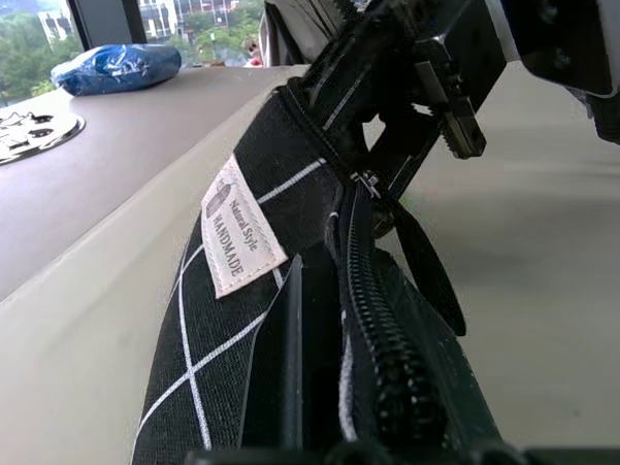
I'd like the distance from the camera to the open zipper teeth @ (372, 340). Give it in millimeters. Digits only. 62
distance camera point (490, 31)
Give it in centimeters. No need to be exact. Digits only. 14
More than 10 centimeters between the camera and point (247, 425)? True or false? false
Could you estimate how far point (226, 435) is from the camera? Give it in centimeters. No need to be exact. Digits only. 10
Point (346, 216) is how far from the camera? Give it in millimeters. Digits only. 100
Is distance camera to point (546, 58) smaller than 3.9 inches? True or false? false
